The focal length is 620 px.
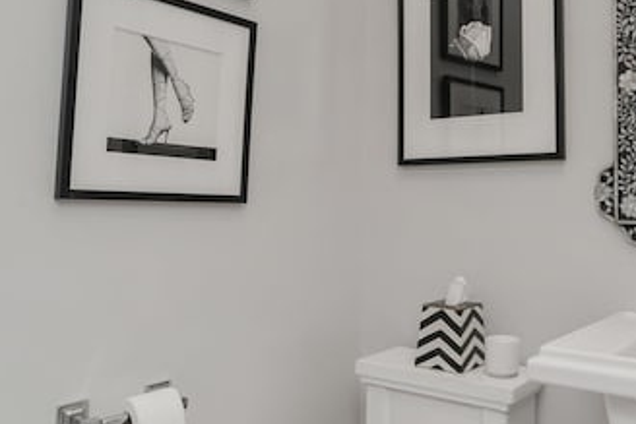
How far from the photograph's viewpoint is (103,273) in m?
1.39

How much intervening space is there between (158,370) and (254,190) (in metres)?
0.50

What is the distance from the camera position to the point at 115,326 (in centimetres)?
141

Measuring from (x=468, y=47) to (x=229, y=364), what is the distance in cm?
105

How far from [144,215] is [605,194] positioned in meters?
1.06

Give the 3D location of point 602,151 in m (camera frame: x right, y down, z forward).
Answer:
(0.69, -0.15, 1.43)

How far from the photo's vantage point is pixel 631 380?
0.95 meters

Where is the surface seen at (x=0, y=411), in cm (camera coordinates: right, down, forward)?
(-56, 36, 125)

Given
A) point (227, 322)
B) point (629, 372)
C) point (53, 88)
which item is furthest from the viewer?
point (227, 322)

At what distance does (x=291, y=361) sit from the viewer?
1754 millimetres

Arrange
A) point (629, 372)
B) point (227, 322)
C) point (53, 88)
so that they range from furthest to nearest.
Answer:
point (227, 322) → point (53, 88) → point (629, 372)

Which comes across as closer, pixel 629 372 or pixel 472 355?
pixel 629 372

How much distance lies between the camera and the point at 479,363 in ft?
5.09

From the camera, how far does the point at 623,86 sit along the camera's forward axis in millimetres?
1372

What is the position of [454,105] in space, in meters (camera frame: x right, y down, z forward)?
(0.39, -0.30, 1.71)

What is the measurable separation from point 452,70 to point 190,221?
810mm

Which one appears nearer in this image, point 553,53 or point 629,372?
point 629,372

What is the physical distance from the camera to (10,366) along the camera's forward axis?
1.27m

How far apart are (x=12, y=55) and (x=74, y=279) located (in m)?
0.44

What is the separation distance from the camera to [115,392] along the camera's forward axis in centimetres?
140

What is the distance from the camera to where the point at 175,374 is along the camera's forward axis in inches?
59.1

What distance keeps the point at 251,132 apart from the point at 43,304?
0.62 meters
